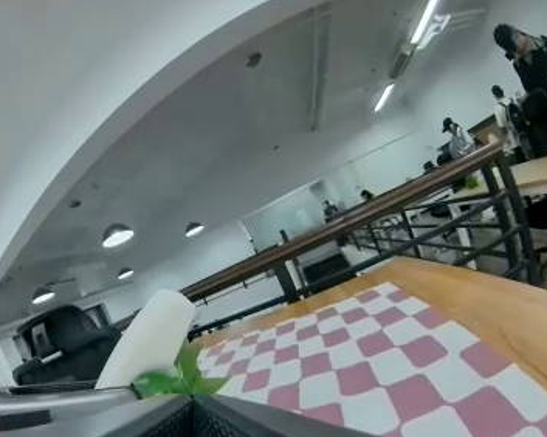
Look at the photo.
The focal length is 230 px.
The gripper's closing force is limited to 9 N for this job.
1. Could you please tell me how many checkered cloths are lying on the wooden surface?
One checkered cloth
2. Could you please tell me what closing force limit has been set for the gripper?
9 N
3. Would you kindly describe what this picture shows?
A tilted view of a bright indoor room shows a pink and white checkered cloth on a wooden surface, with a white object and something green and leafy near the gripper, a dark railing behind, and several people in dark caps near tables in the background.
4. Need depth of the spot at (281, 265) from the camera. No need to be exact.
Approximately 4 feet
